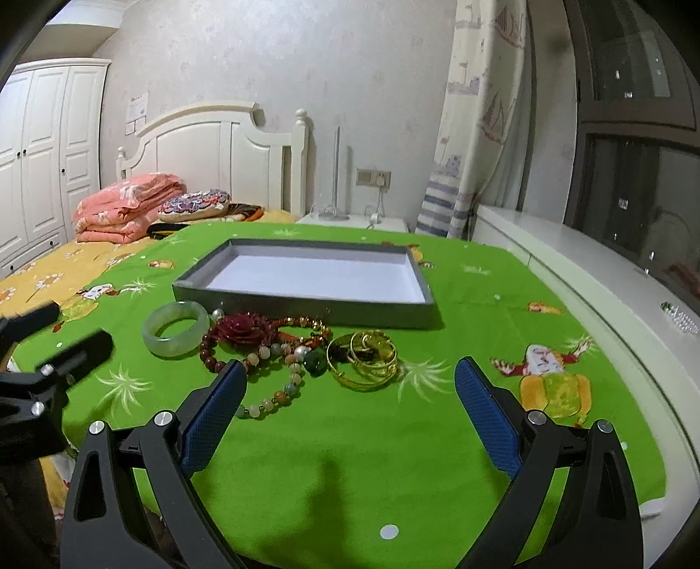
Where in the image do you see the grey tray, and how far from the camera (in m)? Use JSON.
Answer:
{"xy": [306, 307], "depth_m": 0.265}

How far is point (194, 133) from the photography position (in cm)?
121.3

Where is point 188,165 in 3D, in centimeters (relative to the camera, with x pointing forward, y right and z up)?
(131.5, -100.9, 76.4)

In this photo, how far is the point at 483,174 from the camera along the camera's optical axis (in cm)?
74.9

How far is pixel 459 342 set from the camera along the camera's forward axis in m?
0.258

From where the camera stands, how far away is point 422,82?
3.415ft

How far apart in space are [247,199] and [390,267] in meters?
1.274

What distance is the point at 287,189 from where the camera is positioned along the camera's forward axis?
1.367 meters

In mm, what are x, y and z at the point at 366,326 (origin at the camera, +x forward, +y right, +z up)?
(277, 15, -38)

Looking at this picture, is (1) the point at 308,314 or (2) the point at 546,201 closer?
(1) the point at 308,314

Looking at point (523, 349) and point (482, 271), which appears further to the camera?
point (482, 271)

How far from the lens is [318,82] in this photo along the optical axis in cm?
109.8

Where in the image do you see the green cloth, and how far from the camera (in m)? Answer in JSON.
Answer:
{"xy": [350, 460], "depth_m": 0.147}

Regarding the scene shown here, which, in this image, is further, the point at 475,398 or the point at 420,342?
the point at 420,342

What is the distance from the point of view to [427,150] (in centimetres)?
121.5

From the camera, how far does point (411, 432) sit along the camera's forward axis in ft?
0.549

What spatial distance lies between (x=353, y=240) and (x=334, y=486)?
451 mm

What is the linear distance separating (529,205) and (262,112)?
137.5 centimetres

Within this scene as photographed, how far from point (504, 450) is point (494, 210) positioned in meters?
0.817
